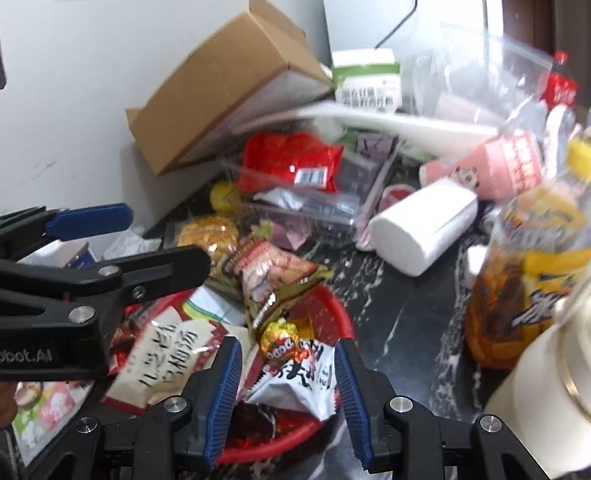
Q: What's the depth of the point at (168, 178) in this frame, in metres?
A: 0.519 m or so.
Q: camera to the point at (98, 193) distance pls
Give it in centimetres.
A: 39.7 cm, roughly.
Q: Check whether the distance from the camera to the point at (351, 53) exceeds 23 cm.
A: yes
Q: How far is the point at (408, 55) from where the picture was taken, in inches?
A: 27.5 in from the camera.
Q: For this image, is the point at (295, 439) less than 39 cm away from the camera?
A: yes
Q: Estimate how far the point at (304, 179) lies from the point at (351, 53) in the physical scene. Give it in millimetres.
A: About 332 mm, straight-line.
